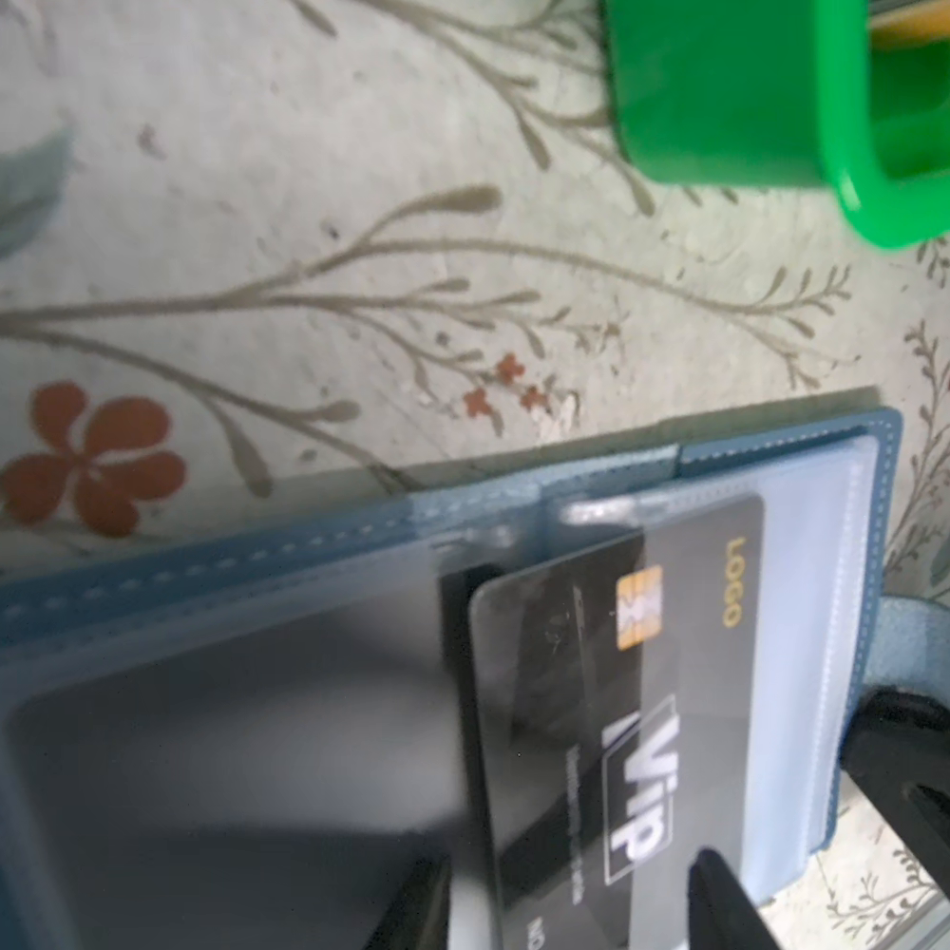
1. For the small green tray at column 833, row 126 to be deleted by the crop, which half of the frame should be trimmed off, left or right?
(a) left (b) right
b
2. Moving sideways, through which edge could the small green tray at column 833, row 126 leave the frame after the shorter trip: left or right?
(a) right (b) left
a
